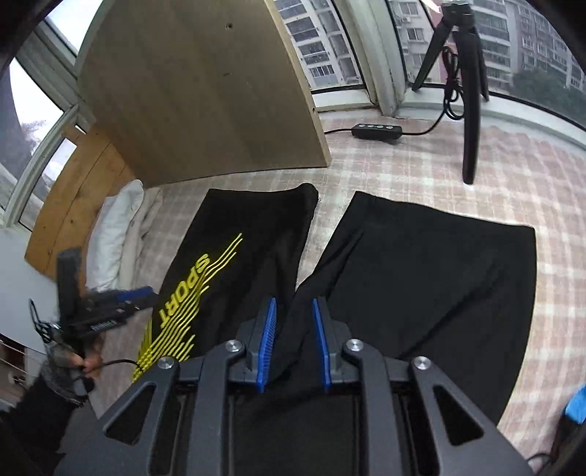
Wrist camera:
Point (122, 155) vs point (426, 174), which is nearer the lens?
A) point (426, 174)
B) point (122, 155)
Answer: A
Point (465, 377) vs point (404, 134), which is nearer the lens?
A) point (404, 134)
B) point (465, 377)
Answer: B
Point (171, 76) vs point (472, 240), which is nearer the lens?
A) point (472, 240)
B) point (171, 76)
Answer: A
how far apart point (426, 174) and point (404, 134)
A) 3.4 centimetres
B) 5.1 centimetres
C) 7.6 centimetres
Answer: C
